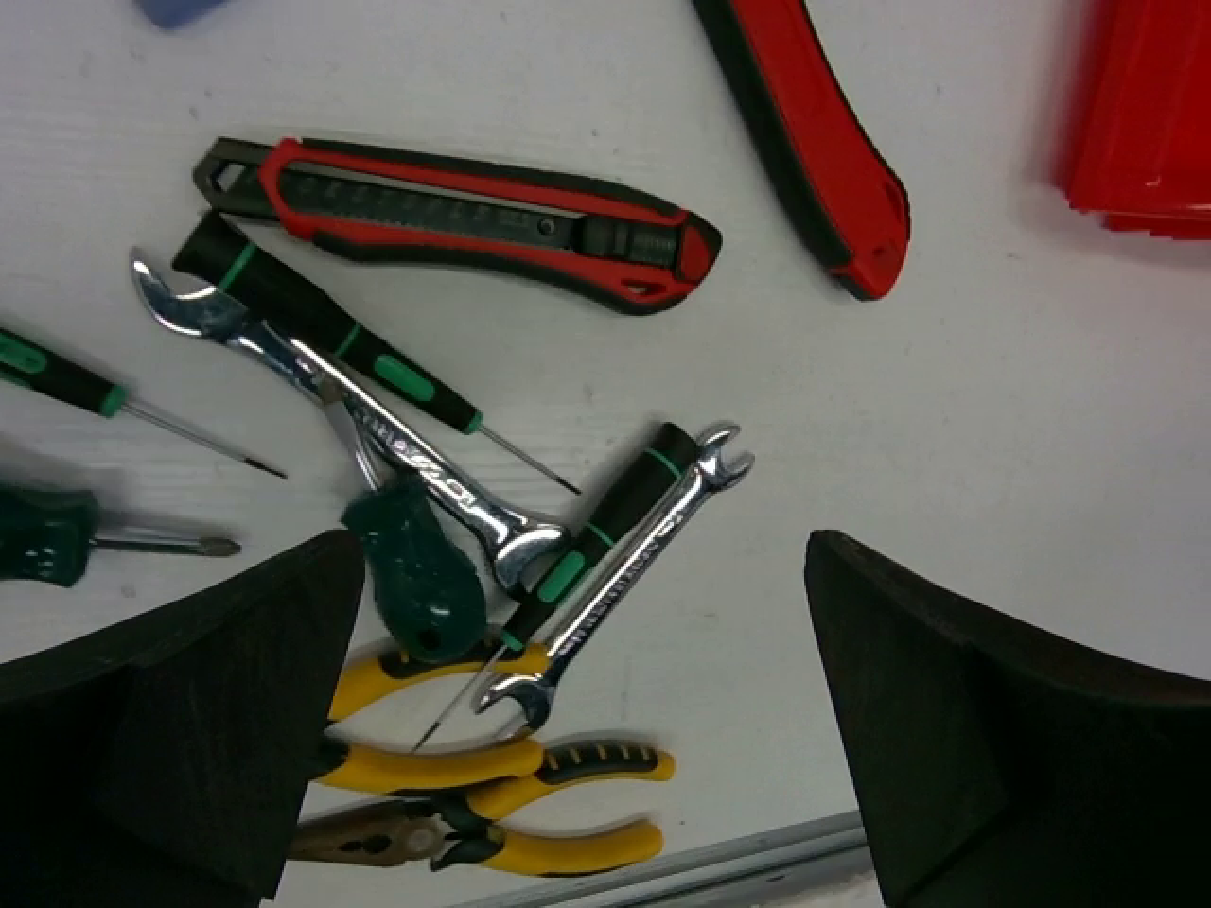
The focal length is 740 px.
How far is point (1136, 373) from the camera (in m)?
0.368
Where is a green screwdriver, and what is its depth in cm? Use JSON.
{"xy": [31, 367], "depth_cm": 19.7}
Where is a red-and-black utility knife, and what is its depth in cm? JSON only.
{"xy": [615, 244], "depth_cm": 23.9}
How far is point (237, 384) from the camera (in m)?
0.225
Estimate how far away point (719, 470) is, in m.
0.289
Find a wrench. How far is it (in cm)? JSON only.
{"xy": [712, 473], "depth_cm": 28.7}
